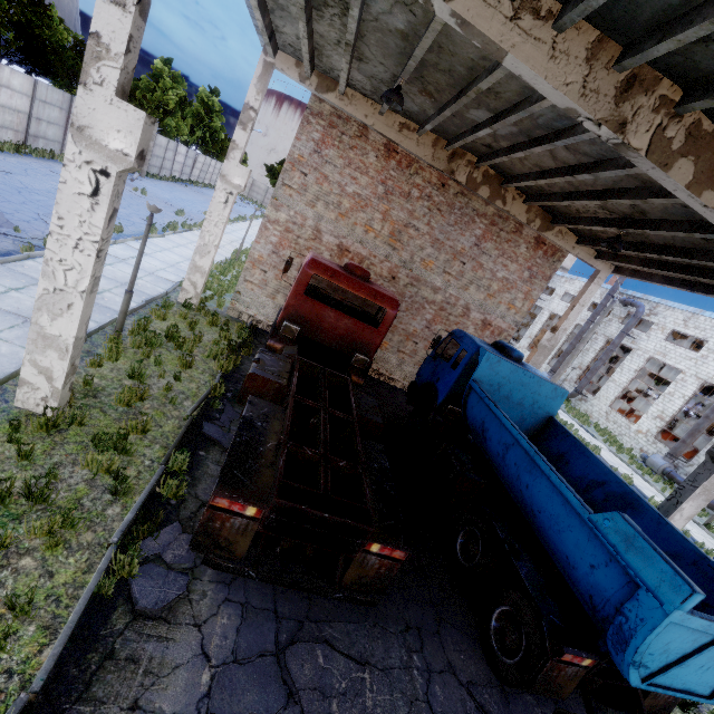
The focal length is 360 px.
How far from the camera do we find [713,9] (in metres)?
3.50

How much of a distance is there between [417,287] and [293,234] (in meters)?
4.89

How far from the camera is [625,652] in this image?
4250 mm

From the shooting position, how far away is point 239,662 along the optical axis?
4.17 meters

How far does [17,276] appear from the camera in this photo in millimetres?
8930

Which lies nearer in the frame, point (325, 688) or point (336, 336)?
point (325, 688)

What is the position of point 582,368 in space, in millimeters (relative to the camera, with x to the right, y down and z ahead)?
(21674, 1124, 34250)

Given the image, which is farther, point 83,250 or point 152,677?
point 83,250

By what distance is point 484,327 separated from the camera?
14383 millimetres

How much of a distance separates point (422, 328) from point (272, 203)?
7.08 metres

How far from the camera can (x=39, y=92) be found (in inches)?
765

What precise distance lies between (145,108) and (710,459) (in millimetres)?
45639

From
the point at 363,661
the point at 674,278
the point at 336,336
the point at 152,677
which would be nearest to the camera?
the point at 152,677

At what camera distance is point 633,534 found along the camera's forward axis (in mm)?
4480

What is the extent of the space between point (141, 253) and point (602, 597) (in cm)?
1014

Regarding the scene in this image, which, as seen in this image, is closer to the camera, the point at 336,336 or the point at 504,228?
the point at 336,336

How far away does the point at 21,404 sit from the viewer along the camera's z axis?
5.72 meters

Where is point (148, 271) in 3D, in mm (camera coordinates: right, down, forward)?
(-7713, -3164, 13234)

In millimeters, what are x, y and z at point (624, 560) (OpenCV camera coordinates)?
(3336, 2542, 4457)

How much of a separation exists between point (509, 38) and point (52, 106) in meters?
27.4

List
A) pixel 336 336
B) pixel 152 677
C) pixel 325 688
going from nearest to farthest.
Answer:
1. pixel 152 677
2. pixel 325 688
3. pixel 336 336

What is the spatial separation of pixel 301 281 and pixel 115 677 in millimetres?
7689

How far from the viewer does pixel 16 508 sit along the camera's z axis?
447 cm
